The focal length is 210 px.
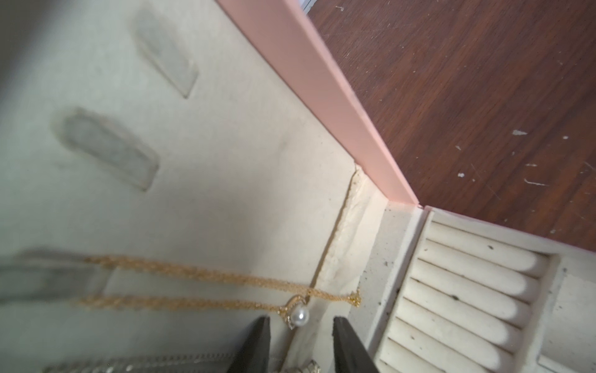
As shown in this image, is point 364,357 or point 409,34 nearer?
point 364,357

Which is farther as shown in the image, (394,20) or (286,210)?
(394,20)

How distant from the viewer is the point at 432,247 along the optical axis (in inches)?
5.34

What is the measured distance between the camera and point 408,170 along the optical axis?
220 mm

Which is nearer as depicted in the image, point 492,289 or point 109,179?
point 109,179

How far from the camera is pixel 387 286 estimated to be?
0.135 m

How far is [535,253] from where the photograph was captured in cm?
11.3

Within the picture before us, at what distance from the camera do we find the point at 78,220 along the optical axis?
4.5 centimetres

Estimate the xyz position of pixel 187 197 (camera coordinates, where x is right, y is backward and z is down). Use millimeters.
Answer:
(-32, -60, 0)

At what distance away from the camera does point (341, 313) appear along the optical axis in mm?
133

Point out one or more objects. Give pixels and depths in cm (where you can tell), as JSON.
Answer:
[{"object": "jewelry box", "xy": [322, 81], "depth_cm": 7.0}, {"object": "jewelry chain", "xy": [225, 275]}]

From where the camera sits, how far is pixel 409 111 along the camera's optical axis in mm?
236

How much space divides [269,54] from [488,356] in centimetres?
16.5

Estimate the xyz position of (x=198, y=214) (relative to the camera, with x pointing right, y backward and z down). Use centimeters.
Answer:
(-3.0, -6.3, 0.5)

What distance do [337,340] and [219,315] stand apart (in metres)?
0.046

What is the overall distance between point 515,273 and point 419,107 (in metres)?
0.179

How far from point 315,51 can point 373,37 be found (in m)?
0.294

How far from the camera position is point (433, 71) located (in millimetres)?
236
